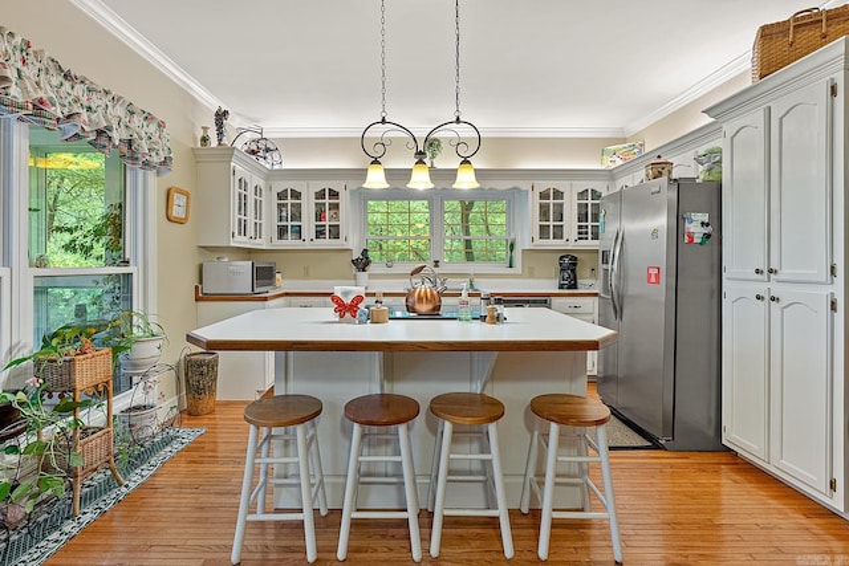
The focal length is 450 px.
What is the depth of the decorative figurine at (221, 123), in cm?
379.8
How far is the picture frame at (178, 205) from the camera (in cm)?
348.8
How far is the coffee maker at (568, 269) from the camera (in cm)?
473.8
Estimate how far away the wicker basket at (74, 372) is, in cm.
204.9
